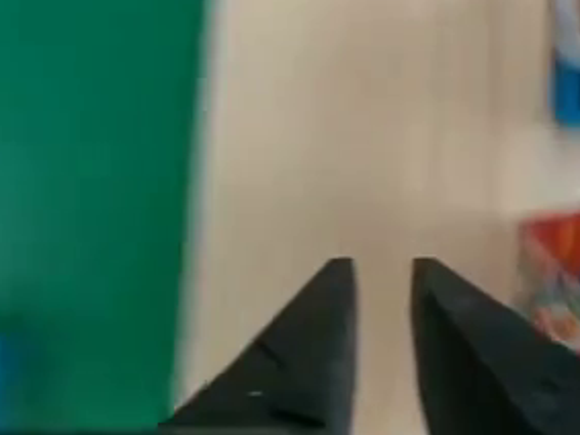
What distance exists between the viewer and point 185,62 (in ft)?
1.141

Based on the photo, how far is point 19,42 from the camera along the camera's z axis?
327mm

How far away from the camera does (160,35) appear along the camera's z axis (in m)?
0.346

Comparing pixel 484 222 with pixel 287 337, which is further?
pixel 484 222

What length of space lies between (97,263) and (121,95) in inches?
3.30

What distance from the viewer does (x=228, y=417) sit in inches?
2.43

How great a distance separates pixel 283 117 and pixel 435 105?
53 millimetres

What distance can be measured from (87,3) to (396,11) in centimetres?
18.5

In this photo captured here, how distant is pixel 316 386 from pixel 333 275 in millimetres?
33

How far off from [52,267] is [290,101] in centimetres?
17.0

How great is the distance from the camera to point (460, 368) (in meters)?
0.077

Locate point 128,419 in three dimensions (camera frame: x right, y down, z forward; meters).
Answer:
(-0.075, 0.094, 0.323)

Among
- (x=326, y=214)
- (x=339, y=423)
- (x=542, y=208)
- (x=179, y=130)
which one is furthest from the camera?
(x=179, y=130)

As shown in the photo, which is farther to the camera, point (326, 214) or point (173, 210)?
point (173, 210)

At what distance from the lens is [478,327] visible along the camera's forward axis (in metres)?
0.079

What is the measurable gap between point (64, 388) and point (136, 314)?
0.045 m

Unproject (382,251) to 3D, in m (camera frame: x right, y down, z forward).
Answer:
(0.029, 0.010, 0.210)

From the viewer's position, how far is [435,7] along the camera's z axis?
22.5 cm

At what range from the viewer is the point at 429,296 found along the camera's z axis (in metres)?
0.089

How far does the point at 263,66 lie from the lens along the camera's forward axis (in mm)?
206

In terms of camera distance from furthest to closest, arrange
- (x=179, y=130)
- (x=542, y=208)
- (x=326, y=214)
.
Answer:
(x=179, y=130), (x=542, y=208), (x=326, y=214)

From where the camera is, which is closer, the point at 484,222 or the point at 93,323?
the point at 484,222

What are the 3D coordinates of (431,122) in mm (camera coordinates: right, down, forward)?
(48, -32, 219)
